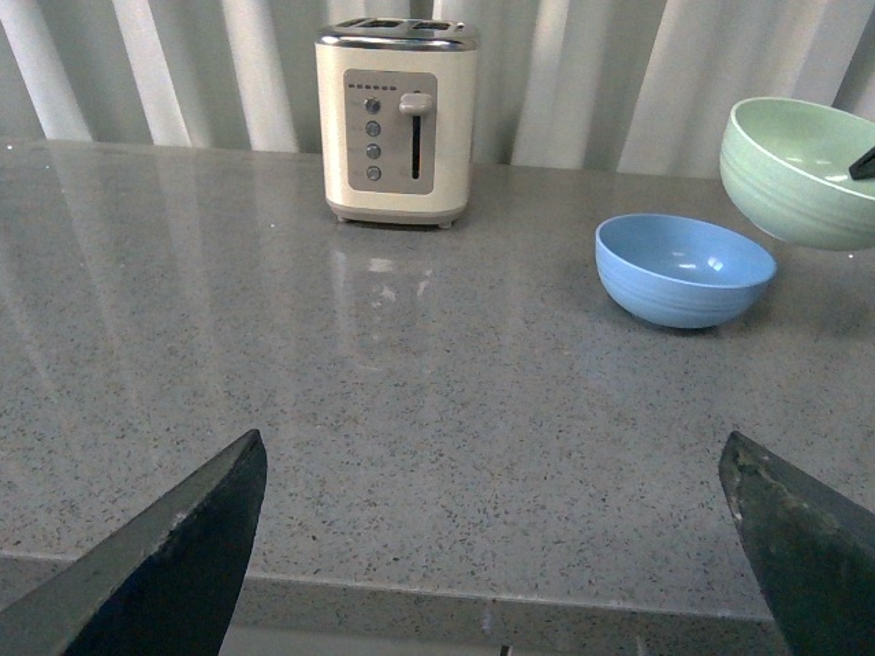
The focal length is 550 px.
Prompt: Work out how far left or right the blue bowl at (700, 253) is from the claw. Report lengths in centimeters.
Response: right: 21.9cm

Prompt: Work out how far left or right the green bowl at (803, 197) is from the claw. Report lengths in centimeters.
Response: right: 22.3cm

Prompt: In the direction the gripper is pointing, how far off is the green bowl at (803, 197)? Report lengths in centimeters.
Response: ~26.2cm

Prompt: Say the depth of the blue bowl at (700, 253). Report lengths in centimeters.
Response: ~46.8cm

